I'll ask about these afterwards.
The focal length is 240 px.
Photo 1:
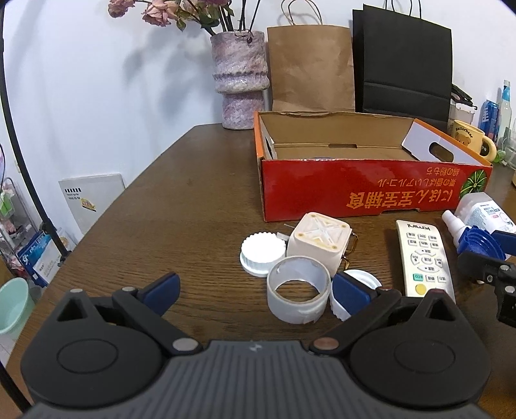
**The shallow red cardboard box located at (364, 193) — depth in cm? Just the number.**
23.2

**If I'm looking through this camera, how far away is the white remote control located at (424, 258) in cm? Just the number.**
16.5

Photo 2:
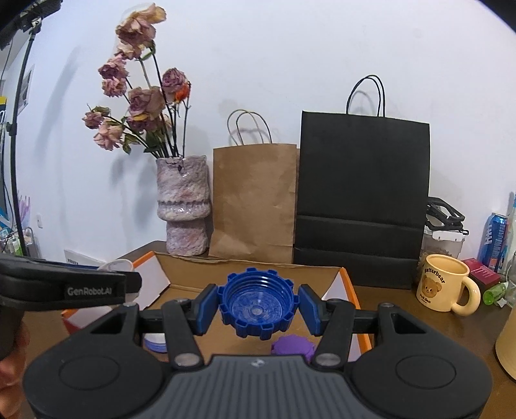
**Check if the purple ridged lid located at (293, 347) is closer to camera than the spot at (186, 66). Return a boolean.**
True

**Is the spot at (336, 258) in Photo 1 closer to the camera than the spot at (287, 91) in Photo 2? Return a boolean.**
True

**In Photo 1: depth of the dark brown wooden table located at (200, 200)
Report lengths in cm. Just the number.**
30.1

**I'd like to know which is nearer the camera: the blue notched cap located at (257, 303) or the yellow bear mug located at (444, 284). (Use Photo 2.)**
blue notched cap

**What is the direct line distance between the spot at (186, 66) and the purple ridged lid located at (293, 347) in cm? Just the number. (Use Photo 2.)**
72.2

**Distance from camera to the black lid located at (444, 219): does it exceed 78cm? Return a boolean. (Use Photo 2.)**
False

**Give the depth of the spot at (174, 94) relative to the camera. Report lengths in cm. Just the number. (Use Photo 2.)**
38.9

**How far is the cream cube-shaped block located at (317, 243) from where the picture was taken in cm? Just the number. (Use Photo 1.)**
17.5

